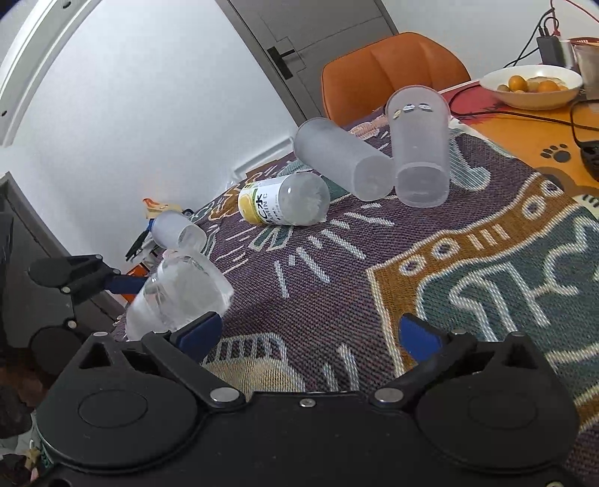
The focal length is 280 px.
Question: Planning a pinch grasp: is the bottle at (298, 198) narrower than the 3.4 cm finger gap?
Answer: No.

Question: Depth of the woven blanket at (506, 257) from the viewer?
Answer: About 16.2 cm.

